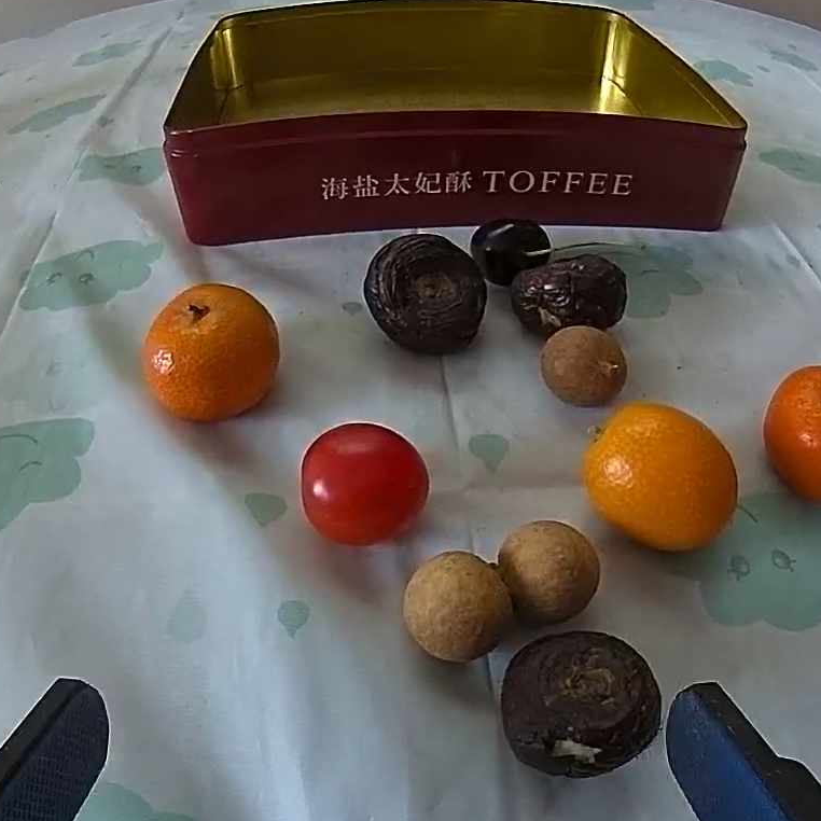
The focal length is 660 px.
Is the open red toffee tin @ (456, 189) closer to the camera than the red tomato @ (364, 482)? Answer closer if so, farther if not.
farther

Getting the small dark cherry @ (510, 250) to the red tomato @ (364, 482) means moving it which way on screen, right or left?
left

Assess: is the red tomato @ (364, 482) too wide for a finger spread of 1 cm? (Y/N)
Y

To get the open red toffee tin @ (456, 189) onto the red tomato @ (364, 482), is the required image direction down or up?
down

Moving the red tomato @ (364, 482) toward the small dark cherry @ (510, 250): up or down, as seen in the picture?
up

